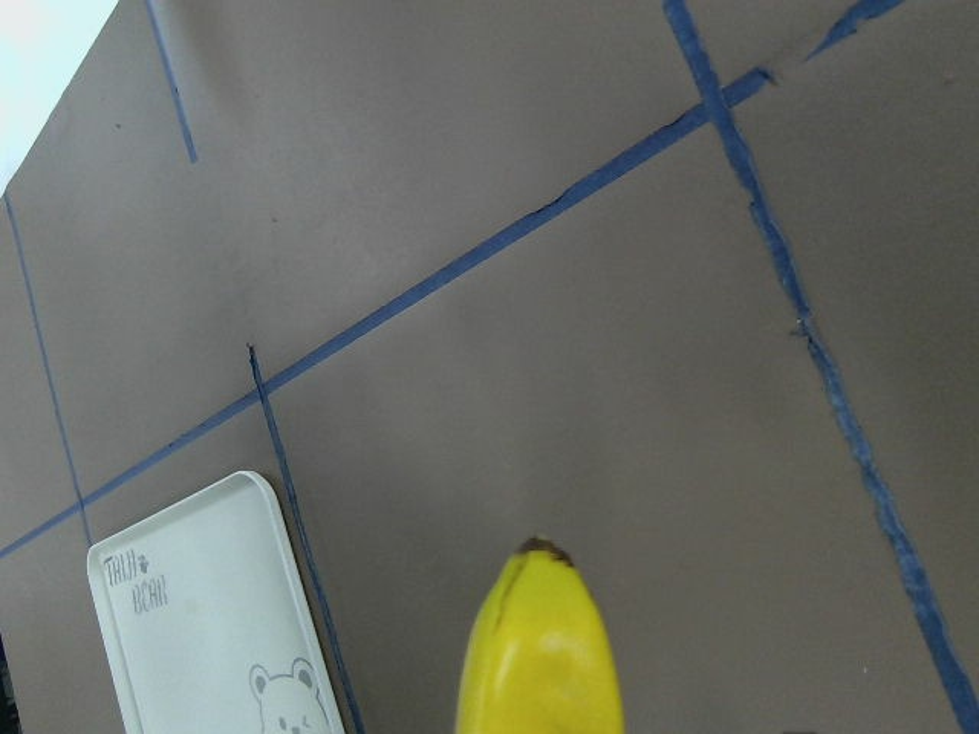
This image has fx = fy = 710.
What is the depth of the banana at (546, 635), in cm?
13.7
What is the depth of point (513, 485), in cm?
41.7
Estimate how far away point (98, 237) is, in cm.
72.3
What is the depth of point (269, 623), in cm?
58.3
